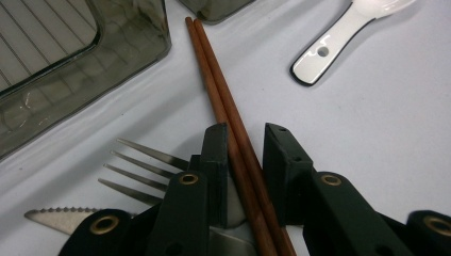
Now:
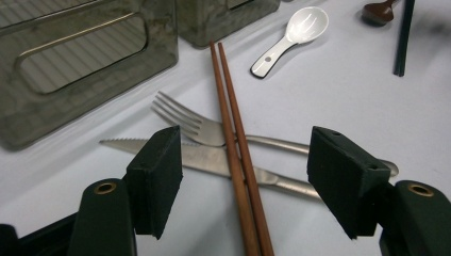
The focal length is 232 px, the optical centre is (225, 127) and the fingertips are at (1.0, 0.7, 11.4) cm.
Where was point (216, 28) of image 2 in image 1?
out of view
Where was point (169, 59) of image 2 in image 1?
[156, 45]
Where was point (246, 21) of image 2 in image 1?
out of view
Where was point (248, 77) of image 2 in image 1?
[286, 81]
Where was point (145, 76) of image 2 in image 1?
[112, 81]
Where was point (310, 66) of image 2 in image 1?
[389, 61]
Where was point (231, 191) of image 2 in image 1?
out of view
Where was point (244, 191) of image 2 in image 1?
out of view
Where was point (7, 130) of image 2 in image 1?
out of view
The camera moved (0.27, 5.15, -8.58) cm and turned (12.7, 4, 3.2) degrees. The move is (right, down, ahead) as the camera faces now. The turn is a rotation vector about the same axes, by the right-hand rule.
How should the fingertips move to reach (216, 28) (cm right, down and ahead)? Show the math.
Match in image 1: out of view, so can't triangulate
Estimated depth: about 23.6 cm
Right of the camera = (x - centre x) * depth / focal length = (216 - 225) * 23.6 / 232 = -0.9 cm
Down from the camera = (y - centre y) * depth / focal length = (28 - 127) * 23.6 / 232 = -10.1 cm
Offset = (right, down, depth) - fingertips = (-0.9, -10.1, 23.6) - (1.0, 0.7, 11.4) = (-1.9, -10.8, 12.2) cm
Would the fingertips close on that exact spot? no
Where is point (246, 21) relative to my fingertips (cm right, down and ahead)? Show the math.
Match in image 1: out of view, so can't triangulate
Estimated depth: about 26.9 cm
Right of the camera = (x - centre x) * depth / focal length = (246 - 225) * 26.9 / 232 = 2.4 cm
Down from the camera = (y - centre y) * depth / focal length = (21 - 127) * 26.9 / 232 = -12.3 cm
Offset = (right, down, depth) - fingertips = (2.4, -12.3, 26.9) - (1.0, 0.7, 11.4) = (1.4, -13.0, 15.5) cm
Would the fingertips close on that exact spot? no
